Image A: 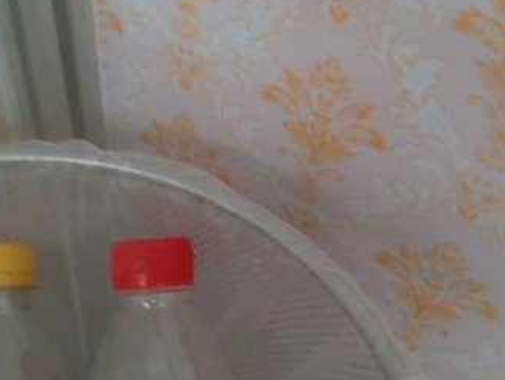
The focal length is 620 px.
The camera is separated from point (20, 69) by 31.4cm.
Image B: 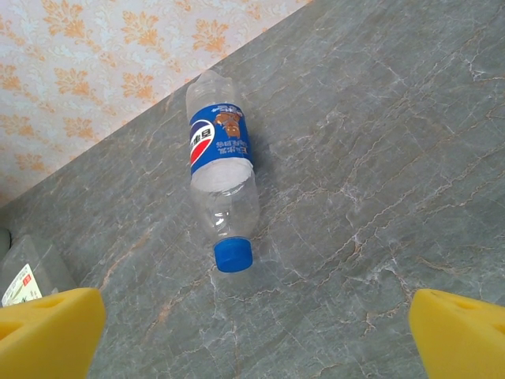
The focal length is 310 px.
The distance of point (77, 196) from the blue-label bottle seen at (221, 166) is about 34.4cm.
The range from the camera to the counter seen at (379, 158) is 25.9cm.
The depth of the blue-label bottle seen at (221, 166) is 27.4cm.
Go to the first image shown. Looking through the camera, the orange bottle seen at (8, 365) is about 23.3cm away.
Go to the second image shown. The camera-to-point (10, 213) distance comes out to 61.1cm.
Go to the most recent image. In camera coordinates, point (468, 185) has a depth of 21.4cm.
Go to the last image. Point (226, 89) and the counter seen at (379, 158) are 17.8cm apart.
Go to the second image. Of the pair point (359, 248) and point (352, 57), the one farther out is point (352, 57).
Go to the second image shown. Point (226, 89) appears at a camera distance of 33.9cm.
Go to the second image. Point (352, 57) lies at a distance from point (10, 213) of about 68.6cm.
